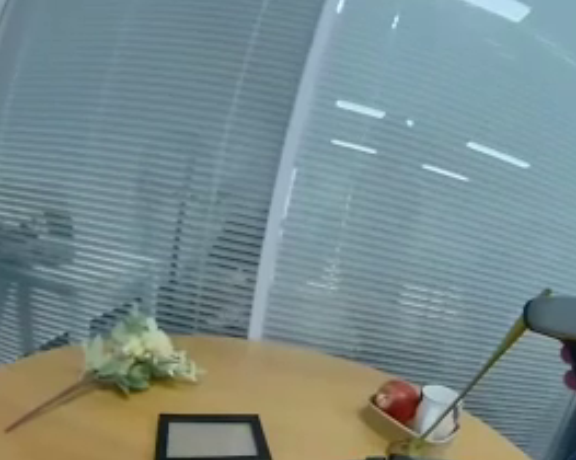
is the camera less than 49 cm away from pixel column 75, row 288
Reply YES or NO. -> NO
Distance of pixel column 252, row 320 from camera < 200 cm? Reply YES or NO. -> YES
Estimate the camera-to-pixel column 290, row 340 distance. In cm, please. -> 83.7 cm
